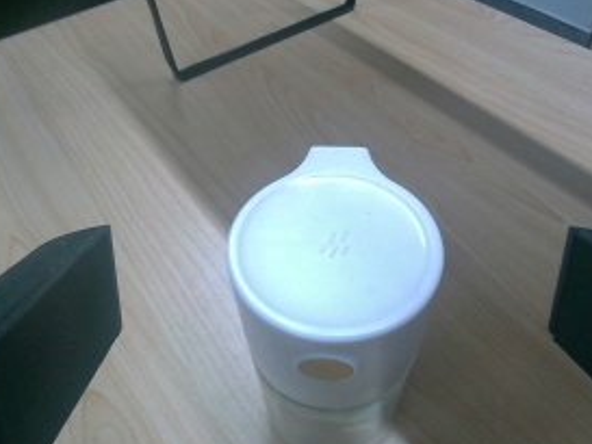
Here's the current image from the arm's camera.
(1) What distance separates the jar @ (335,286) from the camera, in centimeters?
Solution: 18
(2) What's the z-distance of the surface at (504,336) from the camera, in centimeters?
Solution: 32
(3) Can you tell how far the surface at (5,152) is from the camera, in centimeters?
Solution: 47
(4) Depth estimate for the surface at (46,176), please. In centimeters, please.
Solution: 45
